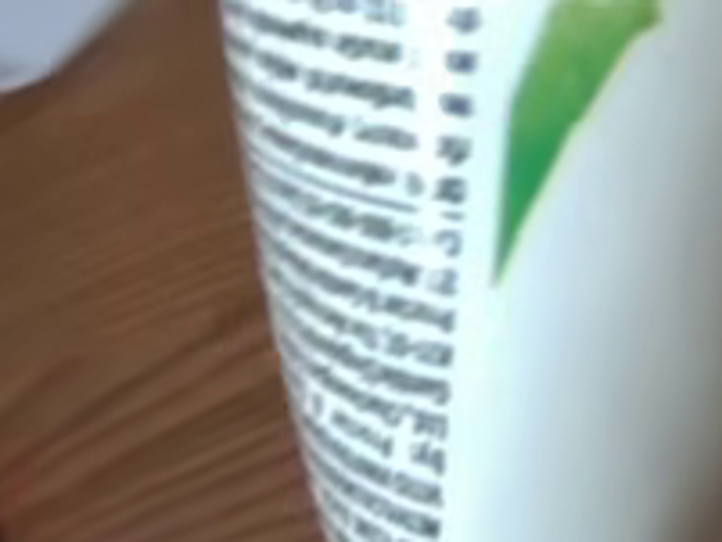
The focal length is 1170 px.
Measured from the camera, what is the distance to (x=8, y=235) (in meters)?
0.44

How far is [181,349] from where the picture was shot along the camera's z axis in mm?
384

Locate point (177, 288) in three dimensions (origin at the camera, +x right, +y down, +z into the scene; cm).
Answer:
(-5.7, 0.6, 38.0)

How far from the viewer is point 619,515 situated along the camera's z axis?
0.204ft

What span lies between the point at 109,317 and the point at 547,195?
1.183 feet

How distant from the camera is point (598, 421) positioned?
2.39 inches

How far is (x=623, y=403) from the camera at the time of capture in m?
0.06

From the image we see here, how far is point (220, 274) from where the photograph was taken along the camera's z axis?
36.5 cm

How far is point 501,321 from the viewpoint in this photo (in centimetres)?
6.1

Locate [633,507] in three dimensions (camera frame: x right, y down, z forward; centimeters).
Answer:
(1.5, 1.3, 6.2)

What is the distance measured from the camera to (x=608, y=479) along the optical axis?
62 mm

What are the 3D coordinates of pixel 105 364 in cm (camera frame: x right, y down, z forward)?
(-8.5, 3.2, 41.1)

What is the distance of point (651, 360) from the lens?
0.06m
